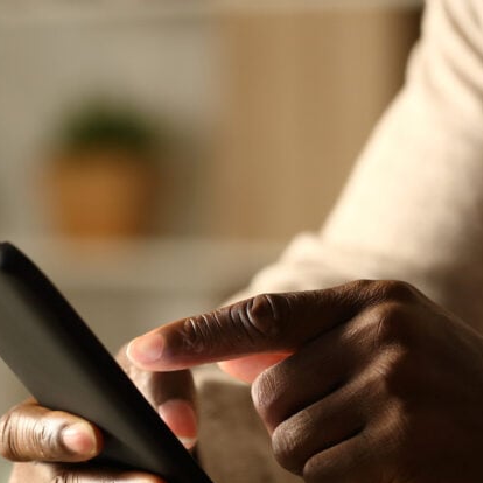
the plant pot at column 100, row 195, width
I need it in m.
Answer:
0.124 meters wide.
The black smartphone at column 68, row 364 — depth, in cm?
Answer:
Looks like 69.4 centimeters.
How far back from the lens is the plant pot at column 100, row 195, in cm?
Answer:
Somewhere near 270.0 centimeters.
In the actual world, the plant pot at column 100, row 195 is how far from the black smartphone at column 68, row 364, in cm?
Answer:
Looks like 202.1 centimeters.
